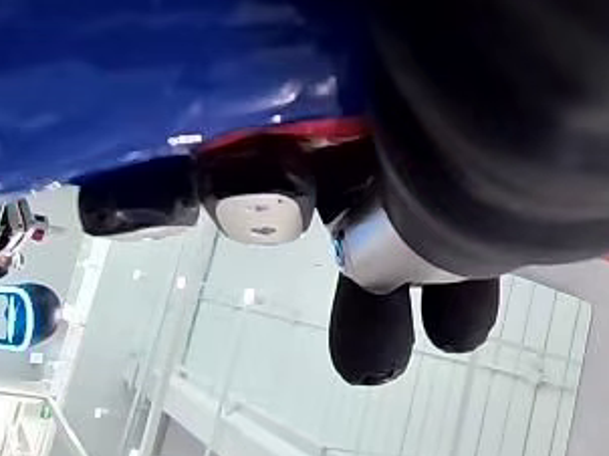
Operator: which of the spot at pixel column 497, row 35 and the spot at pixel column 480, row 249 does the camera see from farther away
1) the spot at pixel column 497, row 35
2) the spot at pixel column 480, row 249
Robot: 2
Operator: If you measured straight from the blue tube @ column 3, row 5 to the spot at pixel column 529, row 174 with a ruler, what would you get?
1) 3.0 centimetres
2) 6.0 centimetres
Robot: 2
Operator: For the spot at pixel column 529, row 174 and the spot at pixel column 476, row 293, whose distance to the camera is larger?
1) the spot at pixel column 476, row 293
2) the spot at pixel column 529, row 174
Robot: 1
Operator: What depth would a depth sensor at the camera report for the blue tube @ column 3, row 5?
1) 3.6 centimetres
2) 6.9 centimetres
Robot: 2
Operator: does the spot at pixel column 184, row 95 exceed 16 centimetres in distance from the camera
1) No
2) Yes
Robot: 1
